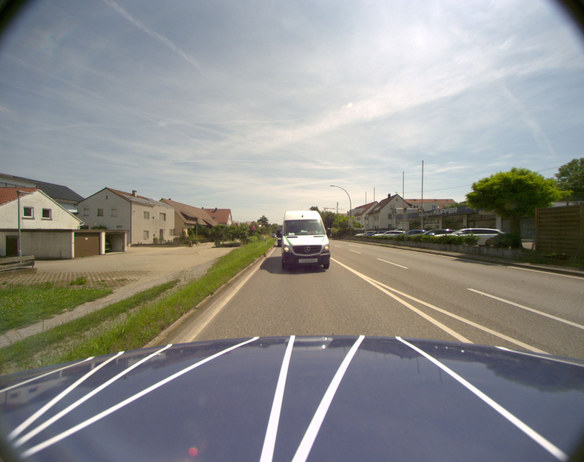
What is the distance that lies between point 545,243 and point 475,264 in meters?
2.28

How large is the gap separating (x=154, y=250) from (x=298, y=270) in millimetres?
27523

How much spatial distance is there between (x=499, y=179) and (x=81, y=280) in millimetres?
19036

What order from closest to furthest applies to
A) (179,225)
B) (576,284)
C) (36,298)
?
(576,284)
(36,298)
(179,225)

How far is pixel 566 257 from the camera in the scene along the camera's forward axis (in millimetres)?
7377

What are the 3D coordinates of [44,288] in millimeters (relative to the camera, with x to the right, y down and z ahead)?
(-9795, 2176, 8088)

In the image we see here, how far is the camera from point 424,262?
33.5ft

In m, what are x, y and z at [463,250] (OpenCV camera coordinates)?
(10.03, 1.00, 12.05)

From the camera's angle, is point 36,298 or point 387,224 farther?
point 387,224

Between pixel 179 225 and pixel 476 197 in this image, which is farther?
pixel 179 225

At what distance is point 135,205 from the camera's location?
32865 millimetres

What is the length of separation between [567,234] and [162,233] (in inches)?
1697

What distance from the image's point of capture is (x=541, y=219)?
8113mm

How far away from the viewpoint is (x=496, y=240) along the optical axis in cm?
988

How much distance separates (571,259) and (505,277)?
294cm

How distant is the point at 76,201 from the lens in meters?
35.6

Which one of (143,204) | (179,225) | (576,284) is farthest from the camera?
(179,225)

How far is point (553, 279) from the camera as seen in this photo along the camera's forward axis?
6.36 metres

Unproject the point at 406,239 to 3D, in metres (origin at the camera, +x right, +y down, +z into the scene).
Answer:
(10.23, 0.54, 18.52)

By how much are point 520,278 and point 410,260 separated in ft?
15.1

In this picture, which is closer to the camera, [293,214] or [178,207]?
[293,214]

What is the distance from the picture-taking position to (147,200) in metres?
39.3

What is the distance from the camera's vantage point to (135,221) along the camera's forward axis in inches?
1298
